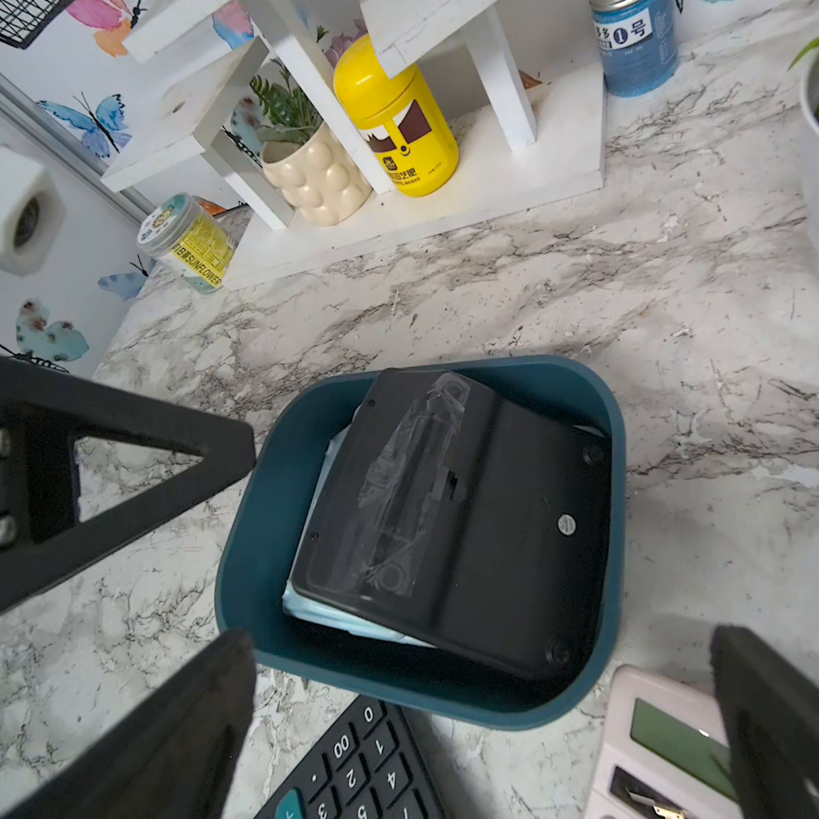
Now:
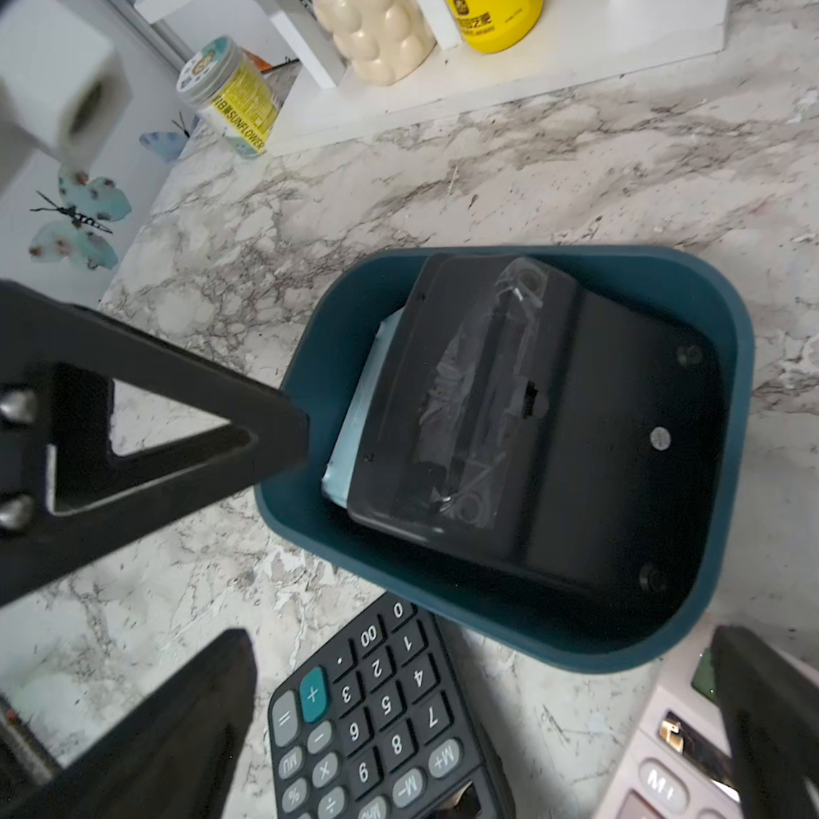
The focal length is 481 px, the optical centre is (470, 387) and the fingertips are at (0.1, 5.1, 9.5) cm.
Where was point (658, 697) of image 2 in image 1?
[605, 754]
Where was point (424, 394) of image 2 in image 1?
[364, 483]
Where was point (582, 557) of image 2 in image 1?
[513, 639]
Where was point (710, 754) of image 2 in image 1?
[653, 800]
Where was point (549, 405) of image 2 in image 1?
[468, 493]
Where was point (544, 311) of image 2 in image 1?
[465, 415]
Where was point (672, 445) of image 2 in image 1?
[577, 528]
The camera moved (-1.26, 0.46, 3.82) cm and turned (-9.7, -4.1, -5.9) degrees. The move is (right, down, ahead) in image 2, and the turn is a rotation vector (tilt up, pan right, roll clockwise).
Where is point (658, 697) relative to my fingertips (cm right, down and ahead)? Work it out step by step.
In image 1: (605, 754)
Lens distortion: small
Without the rotation = (605, 754) rotated by (9.7, 4.1, 5.9) degrees = (595, 656)
Shift in x = 595 - 658 = -63 px
Pixels from centre = 595 - 470 = 125 px
Depth = (focal length * move right - pixels from centre * move ahead) / shift = (481 * (-1.26) - 125 * 3.82) / (-63) = (-606.06 - 477.5) / (-63) = -1083.56 / (-63) = 17.2 cm
Right of the camera ≈ 6.7 cm
Down from the camera ≈ 10.4 cm
Offset = (right, down, depth) - fingertips = (6.7, 10.4, 17.2) - (0.1, 5.1, 9.5) = (6.6, 5.3, 7.7) cm
Would closing now pinch that exact spot? no
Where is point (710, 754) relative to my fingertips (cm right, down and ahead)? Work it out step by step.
In image 1: (653, 800)
Lens distortion: small
Without the rotation = (653, 800) rotated by (9.7, 4.1, 5.9) degrees = (633, 699)
Shift in x = 633 - 710 = -77 px
Pixels from centre = 633 - 470 = 163 px
Depth = (focal length * move right - pixels from centre * move ahead) / shift = (481 * (-1.26) - 163 * 3.82) / (-77) = (-606.06 - 622.66) / (-77) = -1228.72 / (-77) = 16.0 cm
Right of the camera ≈ 8.0 cm
Down from the camera ≈ 11.4 cm
Offset = (right, down, depth) - fingertips = (8.0, 11.4, 16.0) - (0.1, 5.1, 9.5) = (7.9, 6.3, 6.5) cm
Would closing now pinch that exact spot? no
